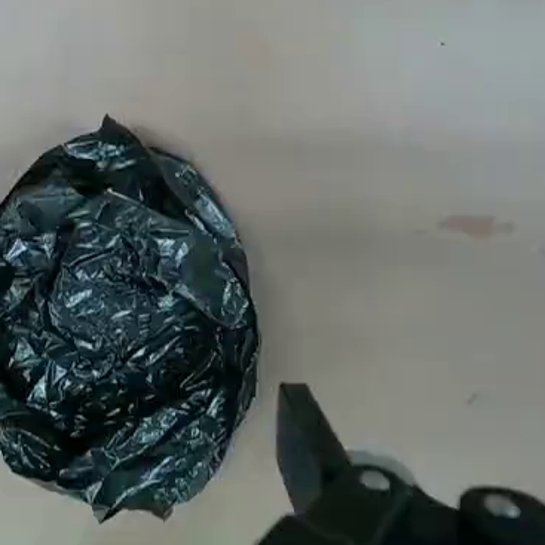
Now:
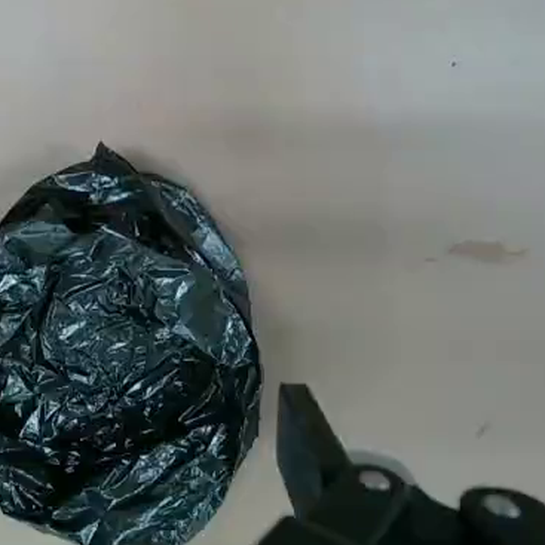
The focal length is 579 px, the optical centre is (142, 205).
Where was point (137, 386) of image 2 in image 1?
[140, 353]
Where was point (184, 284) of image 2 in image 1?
[185, 245]
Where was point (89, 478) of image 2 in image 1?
[94, 440]
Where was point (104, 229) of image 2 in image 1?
[110, 192]
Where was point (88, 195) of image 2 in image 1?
[95, 163]
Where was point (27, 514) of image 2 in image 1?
[35, 472]
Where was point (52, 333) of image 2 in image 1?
[60, 301]
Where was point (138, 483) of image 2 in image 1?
[141, 444]
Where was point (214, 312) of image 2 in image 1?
[214, 275]
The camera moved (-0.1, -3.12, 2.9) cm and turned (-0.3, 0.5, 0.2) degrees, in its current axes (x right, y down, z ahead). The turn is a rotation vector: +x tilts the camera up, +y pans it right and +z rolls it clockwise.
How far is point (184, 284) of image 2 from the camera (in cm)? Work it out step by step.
In image 1: (185, 245)
Lens distortion: small
With the camera's turn undone = (185, 245) rotated by (0.3, -0.5, -0.2) degrees = (180, 242)
Parallax in y = 242 − 284 = -42 px
Pixels from centre = 242 − 205 = 37 px
Depth = (focal length × move down − pixels from centre × move ahead) / parallax = (579 × (-3.12) − 37 × 2.9) / (-42) = (-1806.48 − 107.3) / (-42) = -1913.78 / (-42) = 45.6 cm
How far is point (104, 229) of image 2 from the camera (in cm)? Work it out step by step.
In image 1: (110, 192)
Lens distortion: small
With the camera's turn undone = (110, 192) rotated by (0.3, -0.5, -0.2) degrees = (105, 189)
Parallax in y = 189 − 229 = -40 px
Pixels from centre = 189 − 205 = -16 px
Depth = (focal length × move down − pixels from centre × move ahead) / parallax = (579 × (-3.12) − (-16) × 2.9) / (-40) = (-1806.48 − (-46.4)) / (-40) = -1760.08 / (-40) = 44.0 cm
